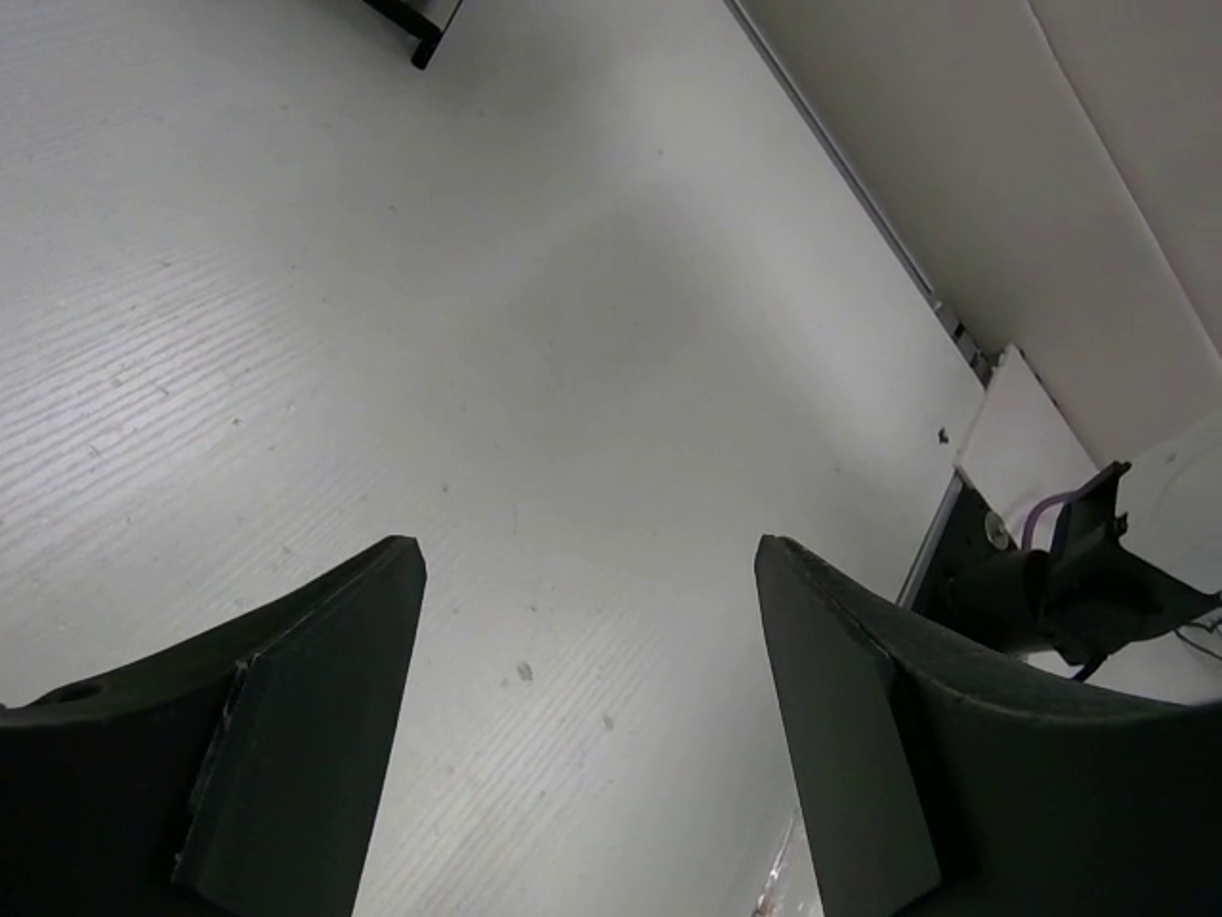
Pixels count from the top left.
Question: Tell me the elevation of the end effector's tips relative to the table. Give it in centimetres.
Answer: 16.0

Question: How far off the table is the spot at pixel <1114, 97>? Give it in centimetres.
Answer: 15.8

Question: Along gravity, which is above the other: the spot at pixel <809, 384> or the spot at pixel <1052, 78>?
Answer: spot at pixel <1052, 78>

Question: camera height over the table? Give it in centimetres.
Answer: 28.2

